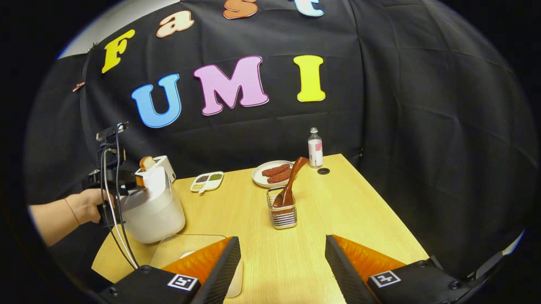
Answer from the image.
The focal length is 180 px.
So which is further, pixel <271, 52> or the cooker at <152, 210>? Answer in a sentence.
I think pixel <271, 52>.
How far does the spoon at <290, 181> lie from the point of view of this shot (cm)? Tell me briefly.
Roughly 49.2 cm.
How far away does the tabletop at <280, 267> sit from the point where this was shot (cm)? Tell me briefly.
Maybe 32.4 cm.
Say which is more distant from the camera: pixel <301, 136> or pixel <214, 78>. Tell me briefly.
pixel <301, 136>
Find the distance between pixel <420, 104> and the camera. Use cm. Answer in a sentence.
It's roughly 54.4 cm from the lens.
